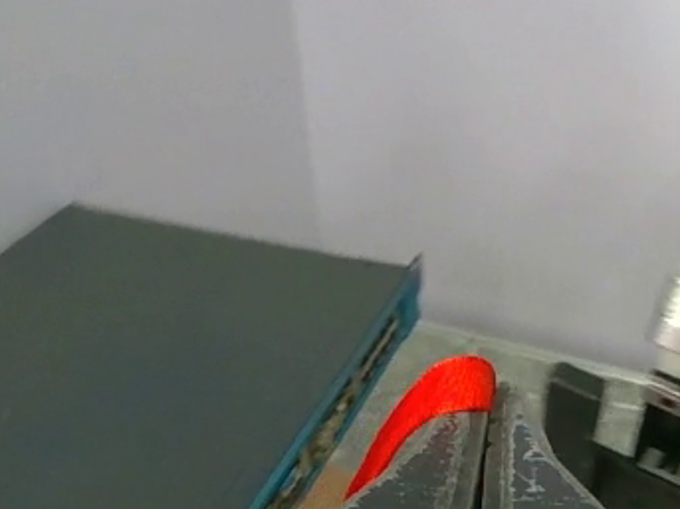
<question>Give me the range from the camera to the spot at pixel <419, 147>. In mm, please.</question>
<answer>952 millimetres</answer>
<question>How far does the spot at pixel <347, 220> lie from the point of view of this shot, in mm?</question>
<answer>1063 millimetres</answer>
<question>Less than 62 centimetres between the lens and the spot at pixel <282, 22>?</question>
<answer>no</answer>
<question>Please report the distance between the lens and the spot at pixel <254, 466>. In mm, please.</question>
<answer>474 millimetres</answer>
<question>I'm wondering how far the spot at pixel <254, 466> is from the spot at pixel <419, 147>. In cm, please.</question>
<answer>54.8 centimetres</answer>
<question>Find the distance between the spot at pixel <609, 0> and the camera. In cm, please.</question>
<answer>76.2 centimetres</answer>
